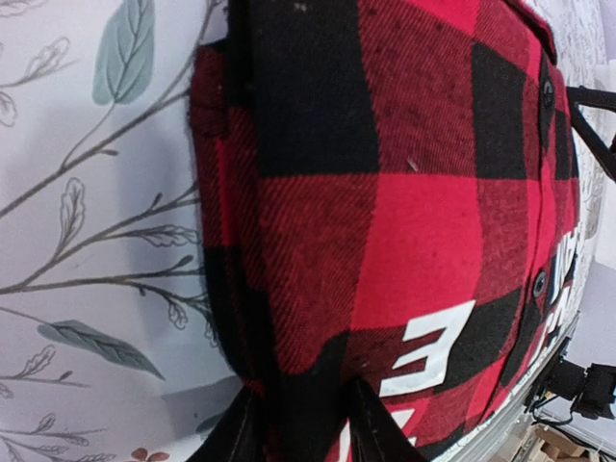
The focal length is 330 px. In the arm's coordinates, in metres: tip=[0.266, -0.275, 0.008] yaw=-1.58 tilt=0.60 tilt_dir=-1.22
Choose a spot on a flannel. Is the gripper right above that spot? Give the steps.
Flannel: at (388, 164)
Spot straight below the gripper: (306, 392)
Offset right in the picture ≈ 0.012 m
Offset up in the picture ≈ 0.069 m
Picture right, in the arm's axes = (cos(yaw), sin(yaw)) = (cos(-1.58), sin(-1.58)) = (-0.009, -1.000)
Picture up, in the arm's axes = (-sin(yaw), cos(yaw)) = (1.000, -0.009)
Move = offset right * picture right + offset up * picture up = 0.012 * (-0.009, -1.000) + 0.069 * (1.000, -0.009) = (0.069, -0.013) m
Target = tip + move = (0.266, -0.275) + (0.069, -0.013) = (0.335, -0.288) m
Distance to move = sqrt(0.069^2 + (-0.013)^2) = 0.070 m
Lined up (within 0.02 m)? 0.070 >= 0.02, so no
